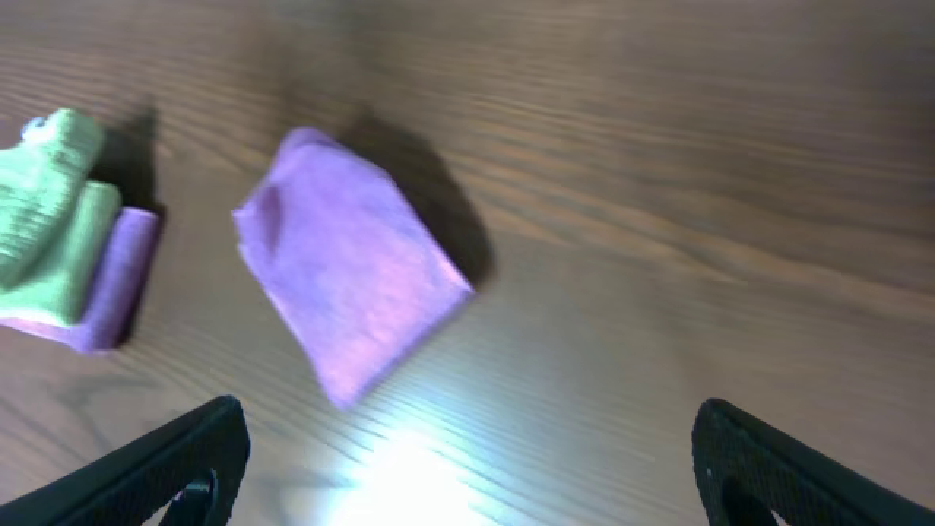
**Question:** Tell me the distance from the viewpoint to the green cloth seen at column 44, row 300.
**Answer:** 341 mm

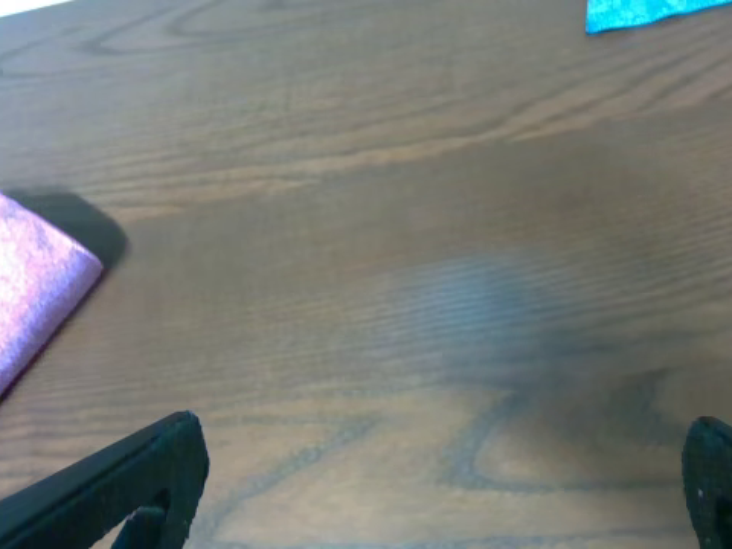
**Question:** Tell me the distance from the viewpoint to the pink-purple cloth seen at column 26, row 272.
**Answer:** 311 mm

